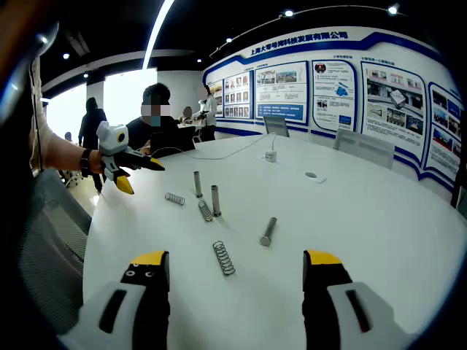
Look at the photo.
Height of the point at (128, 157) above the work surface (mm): 100
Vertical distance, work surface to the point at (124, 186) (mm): 64
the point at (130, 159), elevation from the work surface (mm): 95
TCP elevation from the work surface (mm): 64
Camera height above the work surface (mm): 173
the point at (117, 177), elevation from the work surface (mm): 81
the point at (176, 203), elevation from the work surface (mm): 0
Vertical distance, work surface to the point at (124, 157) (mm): 102
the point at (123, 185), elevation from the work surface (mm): 67
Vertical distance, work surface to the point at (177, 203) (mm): 0
